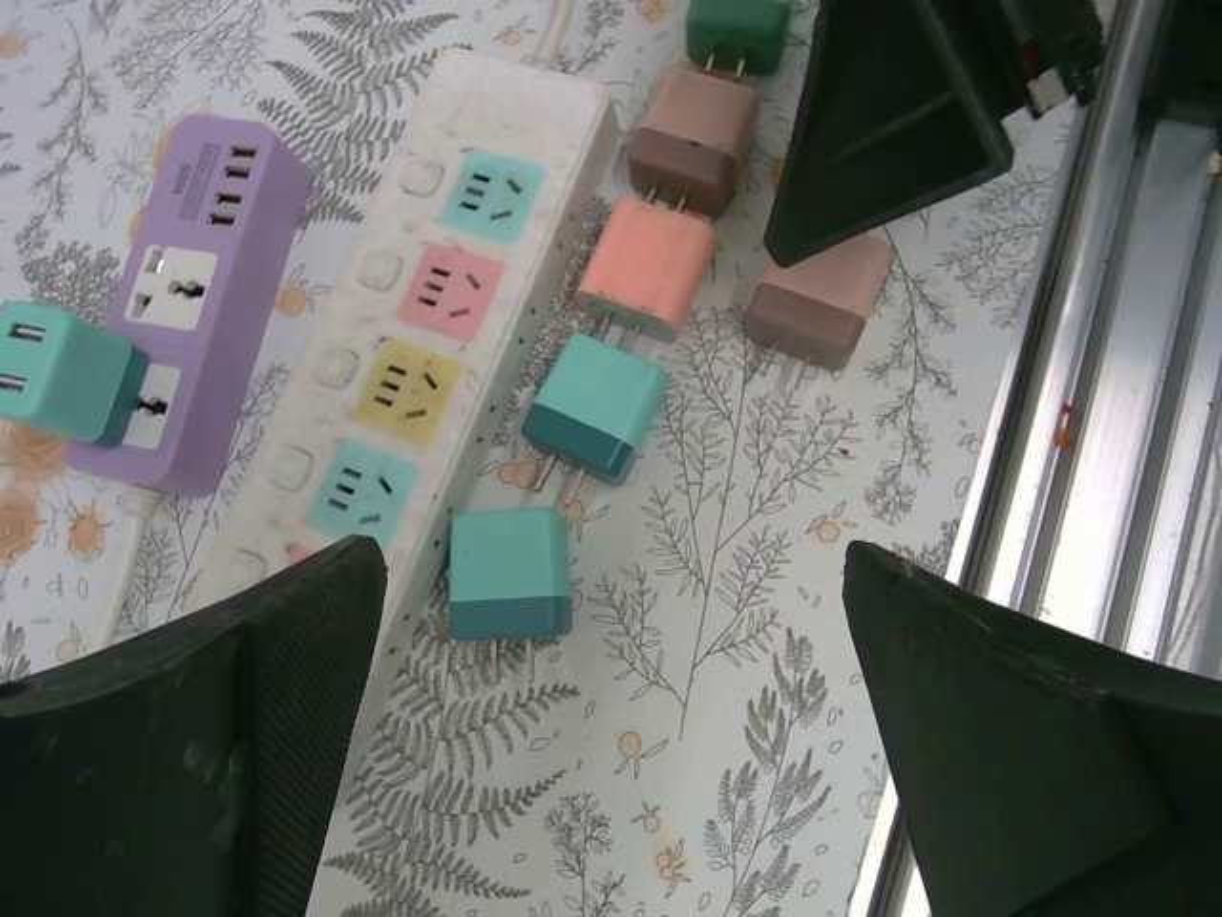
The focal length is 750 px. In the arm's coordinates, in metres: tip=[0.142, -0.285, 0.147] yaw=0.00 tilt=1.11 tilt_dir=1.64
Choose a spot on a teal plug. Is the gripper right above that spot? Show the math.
Teal plug: at (58, 373)
Going straight down, the gripper lands at: (662, 595)
Gap right in the image ≈ -0.198 m
Gap up in the image ≈ 0.070 m
Image right, in the arm's axes = (cos(yaw), sin(yaw)) = (cos(0.00), sin(0.00)) = (1.000, 0.000)
Image up, in the arm's axes = (-sin(yaw), cos(yaw)) = (0.000, 1.000)
Move = gap right × image right + gap up × image up = -0.198 × (1.000, 0.000) + 0.070 × (0.000, 1.000) = (-0.198, 0.070) m
New position = tip + move = (0.142, -0.285) + (-0.198, 0.070) = (-0.056, -0.215) m
Distance to move = √((-0.198)² + 0.070²) = 0.210 m
Lined up (within 0.02 m)? 0.210 ≥ 0.02, so no
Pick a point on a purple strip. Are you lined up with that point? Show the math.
Purple strip: at (201, 289)
Going straight down, the gripper lands at: (662, 595)
Gap right in the image ≈ -0.185 m
Gap up in the image ≈ 0.123 m
Image right, in the arm's axes = (cos(yaw), sin(yaw)) = (cos(0.00), sin(0.00)) = (1.000, 0.000)
Image up, in the arm's axes = (-sin(yaw), cos(yaw)) = (0.000, 1.000)
Move = gap right × image right + gap up × image up = -0.185 × (1.000, 0.000) + 0.123 × (0.000, 1.000) = (-0.185, 0.123) m
New position = tip + move = (0.142, -0.285) + (-0.185, 0.123) = (-0.043, -0.162) m
Distance to move = √((-0.185)² + 0.123²) = 0.222 m
Lined up (within 0.02 m)? 0.222 ≥ 0.02, so no
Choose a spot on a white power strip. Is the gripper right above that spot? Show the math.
White power strip: at (411, 344)
Going straight down, the gripper lands at: (662, 595)
Gap right in the image ≈ -0.091 m
Gap up in the image ≈ 0.092 m
Image right, in the arm's axes = (cos(yaw), sin(yaw)) = (cos(0.00), sin(0.00)) = (1.000, 0.000)
Image up, in the arm's axes = (-sin(yaw), cos(yaw)) = (0.000, 1.000)
Move = gap right × image right + gap up × image up = -0.091 × (1.000, 0.000) + 0.092 × (0.000, 1.000) = (-0.091, 0.092) m
New position = tip + move = (0.142, -0.285) + (-0.091, 0.092) = (0.051, -0.193) m
Distance to move = √((-0.091)² + 0.092²) = 0.129 m
Lined up (within 0.02 m)? 0.129 ≥ 0.02, so no
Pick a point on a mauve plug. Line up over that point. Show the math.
Mauve plug: at (818, 316)
Going straight down, the gripper lands at: (662, 595)
Gap right in the image ≈ 0.060 m
Gap up in the image ≈ 0.098 m
Image right, in the arm's axes = (cos(yaw), sin(yaw)) = (cos(0.00), sin(0.00)) = (1.000, 0.000)
Image up, in the arm's axes = (-sin(yaw), cos(yaw)) = (0.000, 1.000)
Move = gap right × image right + gap up × image up = 0.060 × (1.000, 0.000) + 0.098 × (0.000, 1.000) = (0.060, 0.098) m
New position = tip + move = (0.142, -0.285) + (0.060, 0.098) = (0.202, -0.187) m
Distance to move = √(0.060² + 0.098²) = 0.115 m
Lined up before moving (within 0.02 m)? 0.115 ≥ 0.02, so no
